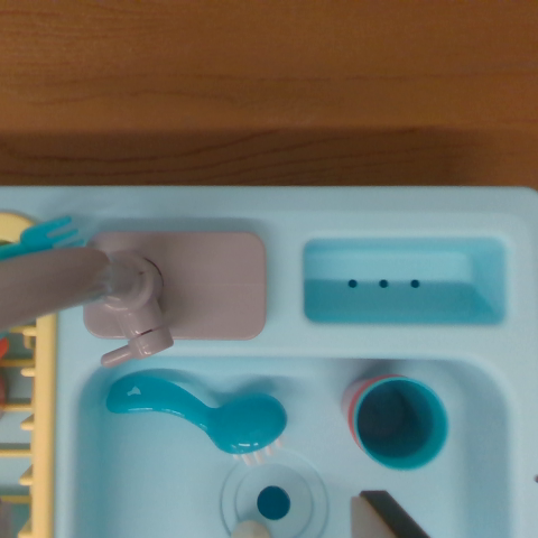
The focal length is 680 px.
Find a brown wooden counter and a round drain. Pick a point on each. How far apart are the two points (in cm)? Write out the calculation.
Brown wooden counter: pixel (179, 79), depth ≈ 43.6 cm
Round drain: pixel (272, 502), depth ≈ 37.9 cm
Gap across the image ≈ 25.5 cm
Depth gap = 43.6 − 37.9 = 5.7 cm
Straight-line distance = √(gap across the image² + depth gap²) = √(25.5² + 5.7²) = 26.1 cm
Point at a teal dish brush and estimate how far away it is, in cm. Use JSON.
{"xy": [197, 409], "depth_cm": 36.8}
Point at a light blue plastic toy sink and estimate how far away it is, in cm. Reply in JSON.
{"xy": [189, 224], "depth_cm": 32.9}
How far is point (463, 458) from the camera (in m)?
0.36
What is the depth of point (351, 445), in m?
0.38
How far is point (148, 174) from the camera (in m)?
0.43
